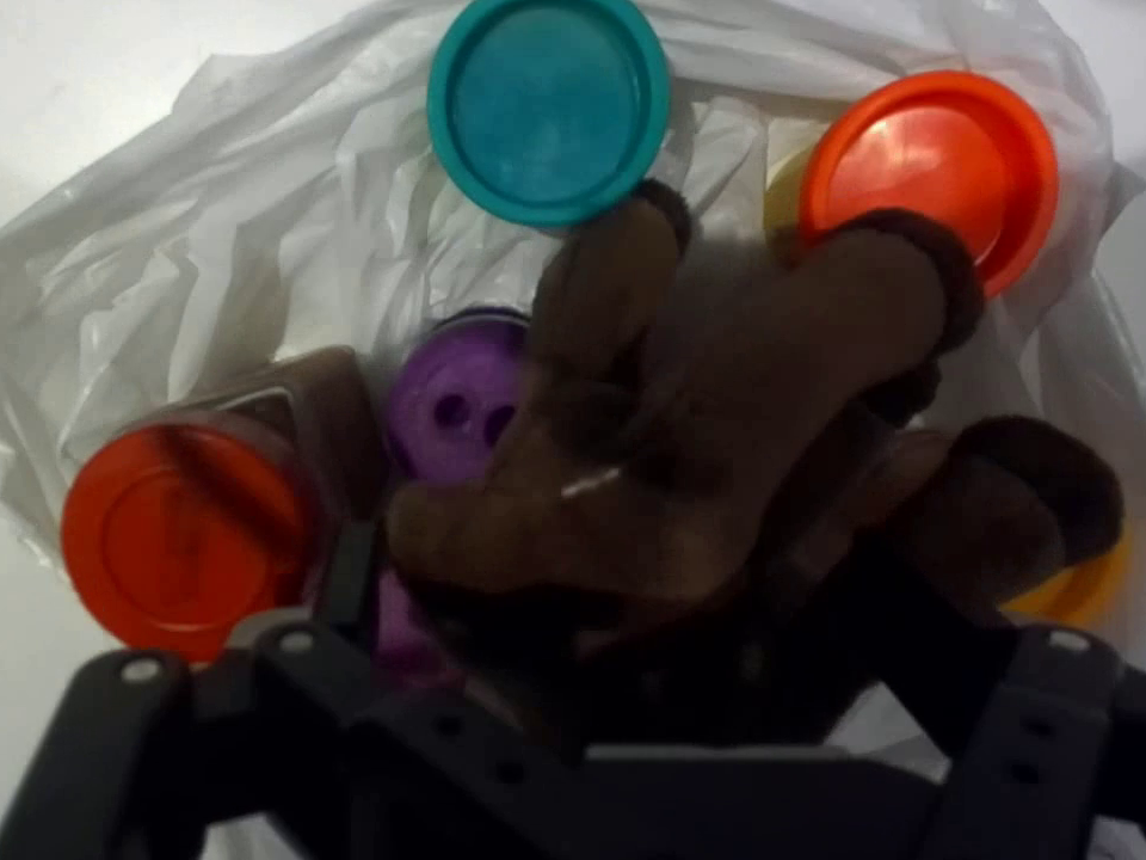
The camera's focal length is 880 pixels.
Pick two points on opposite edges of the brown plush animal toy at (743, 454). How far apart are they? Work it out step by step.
Actual span ≈ 11.0 cm
Edges: (451, 648), (980, 298)
Span in the image = √((980 − 451)² + (648 − 298)²) = 634 px
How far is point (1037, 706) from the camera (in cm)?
9.5
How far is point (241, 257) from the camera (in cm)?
21.2
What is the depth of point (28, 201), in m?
0.247
